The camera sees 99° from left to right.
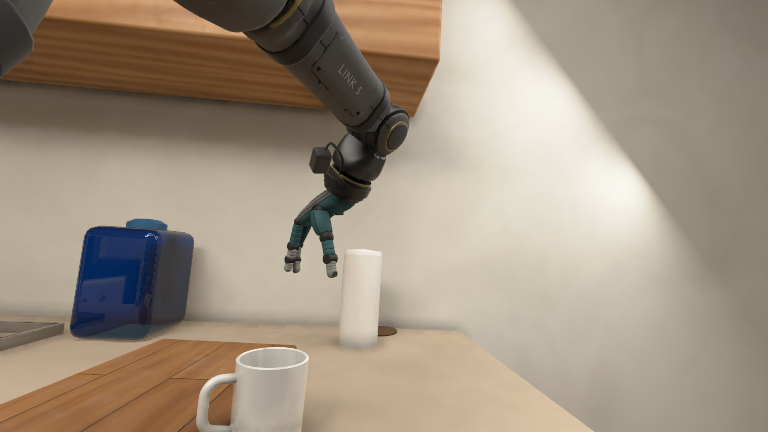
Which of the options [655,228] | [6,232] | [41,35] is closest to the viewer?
[41,35]

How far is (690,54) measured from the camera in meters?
1.247

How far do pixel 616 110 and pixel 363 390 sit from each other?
1.276 metres

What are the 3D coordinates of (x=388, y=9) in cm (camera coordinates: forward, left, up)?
(78.2, -1.1, 49.0)

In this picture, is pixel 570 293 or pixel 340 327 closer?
pixel 340 327

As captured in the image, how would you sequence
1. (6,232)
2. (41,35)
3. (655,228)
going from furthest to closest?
1. (655,228)
2. (6,232)
3. (41,35)

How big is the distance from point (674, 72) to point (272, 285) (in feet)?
5.343

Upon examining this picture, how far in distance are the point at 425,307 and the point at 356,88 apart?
858 mm

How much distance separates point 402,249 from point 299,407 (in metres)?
0.704

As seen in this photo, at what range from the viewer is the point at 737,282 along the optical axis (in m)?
1.163

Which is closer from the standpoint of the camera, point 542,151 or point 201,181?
point 201,181

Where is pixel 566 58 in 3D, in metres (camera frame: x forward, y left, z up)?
(1.196, -0.662, 0.571)

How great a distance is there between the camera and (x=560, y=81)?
1184 millimetres

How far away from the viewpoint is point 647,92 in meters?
1.212

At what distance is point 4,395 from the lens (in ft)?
1.542

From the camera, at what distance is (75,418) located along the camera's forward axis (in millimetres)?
388

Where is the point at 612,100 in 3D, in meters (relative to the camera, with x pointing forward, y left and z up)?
(1.195, -0.828, 0.419)

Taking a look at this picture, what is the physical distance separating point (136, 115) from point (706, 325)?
6.594 ft

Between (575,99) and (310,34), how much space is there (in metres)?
1.227

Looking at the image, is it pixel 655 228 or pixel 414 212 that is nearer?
pixel 414 212

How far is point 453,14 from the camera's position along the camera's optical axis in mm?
1173

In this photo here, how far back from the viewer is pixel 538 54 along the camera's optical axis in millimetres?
1187

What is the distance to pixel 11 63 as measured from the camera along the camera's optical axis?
0.108 metres
